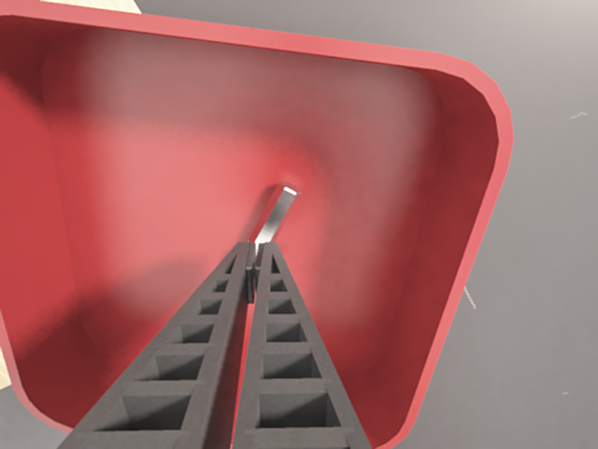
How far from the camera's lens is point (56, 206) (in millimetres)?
136

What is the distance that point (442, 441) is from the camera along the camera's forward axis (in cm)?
19.8

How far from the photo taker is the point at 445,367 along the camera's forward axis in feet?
0.577

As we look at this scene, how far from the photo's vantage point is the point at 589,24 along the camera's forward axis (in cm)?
11.5

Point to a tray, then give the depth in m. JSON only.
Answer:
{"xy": [196, 177], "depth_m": 0.133}

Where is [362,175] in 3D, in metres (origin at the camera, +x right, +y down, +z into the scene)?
(0.023, -0.018, 0.132)

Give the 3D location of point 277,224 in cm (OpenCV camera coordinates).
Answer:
(-0.8, 0.0, 13.2)

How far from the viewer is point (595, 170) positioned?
0.135 m

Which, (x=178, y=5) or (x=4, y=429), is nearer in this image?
(x=178, y=5)

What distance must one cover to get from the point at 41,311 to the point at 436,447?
0.206m

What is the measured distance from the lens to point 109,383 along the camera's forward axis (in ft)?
0.514

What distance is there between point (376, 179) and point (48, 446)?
9.15 inches

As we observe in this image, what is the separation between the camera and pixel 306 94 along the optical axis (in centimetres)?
12.1

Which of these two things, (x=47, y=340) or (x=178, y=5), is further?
(x=47, y=340)

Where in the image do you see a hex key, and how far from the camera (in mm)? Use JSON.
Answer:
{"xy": [276, 213], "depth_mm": 130}

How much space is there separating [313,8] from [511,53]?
6.6cm

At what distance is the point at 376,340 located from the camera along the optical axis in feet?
0.539

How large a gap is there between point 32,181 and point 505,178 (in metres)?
0.168
